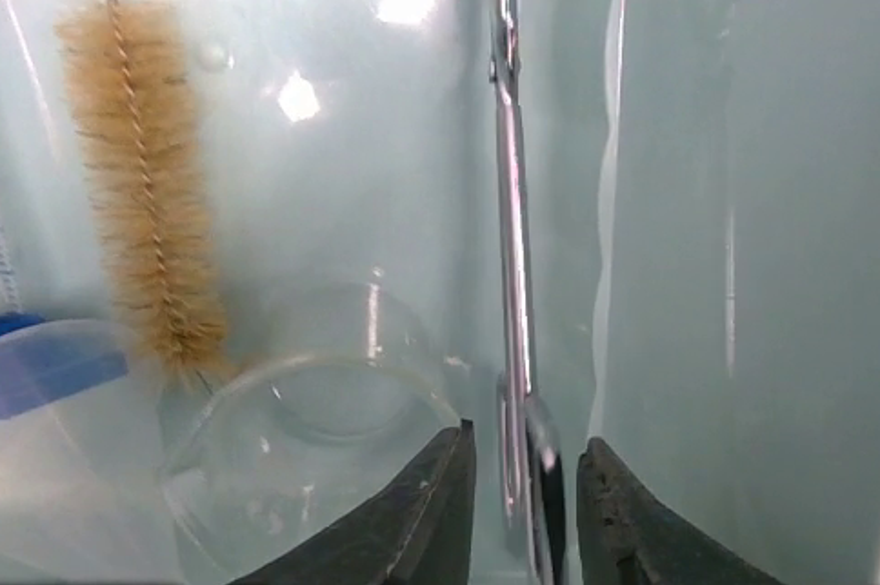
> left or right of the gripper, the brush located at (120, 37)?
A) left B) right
A)
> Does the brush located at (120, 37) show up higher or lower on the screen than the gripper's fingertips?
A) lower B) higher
B)
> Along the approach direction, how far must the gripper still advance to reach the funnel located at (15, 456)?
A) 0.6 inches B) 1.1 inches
A)
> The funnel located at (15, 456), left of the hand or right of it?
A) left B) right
A)
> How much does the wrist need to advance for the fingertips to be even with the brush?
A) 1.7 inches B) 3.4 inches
B)
